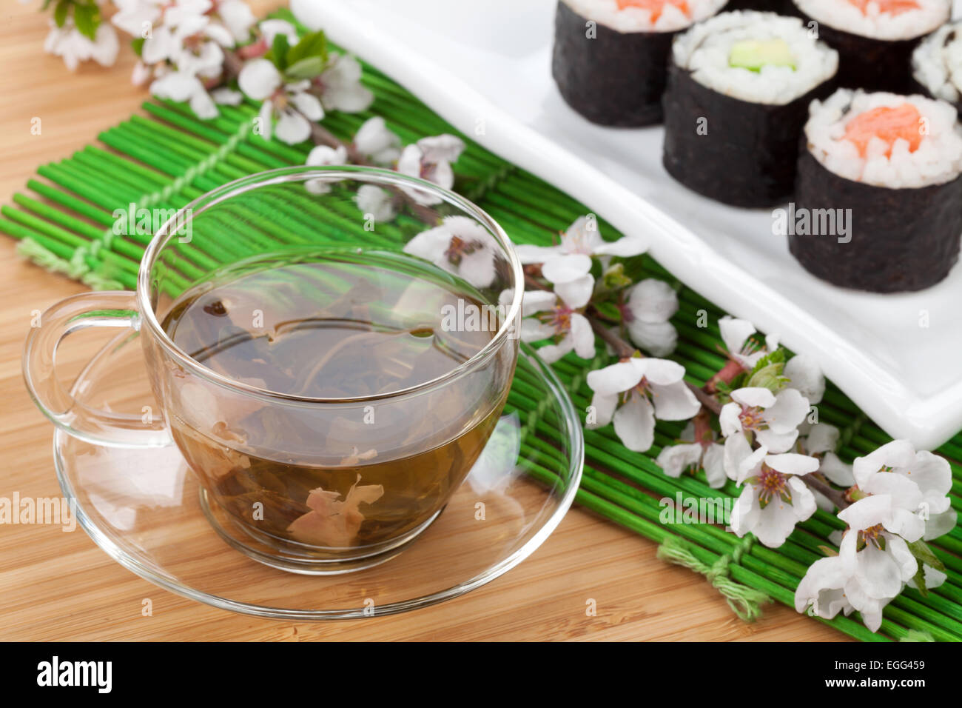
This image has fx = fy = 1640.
**what is distance of the point at (768,43) to the camera
(in cm) Number only.**
53.7

**Depth reading at the glass saucer at (234,580)? (in cm) Number only.**
39.1

**The sushi maki roll at (741,105) and the glass tea cup at (313,355): which is further from the camera?**
sushi maki roll

**What's the spatial distance between the glass saucer at (234,580) and the glass tea cup at (313,355)? (in cm) Number only.**
6.0

**What's the z-distance of the point at (92,485) from the camera? (in cm) Number only.**
40.9

**I want to know how far the point at (475,506) is from the sushi maki roll at (741,105). (in cm) Number only.**
17.5

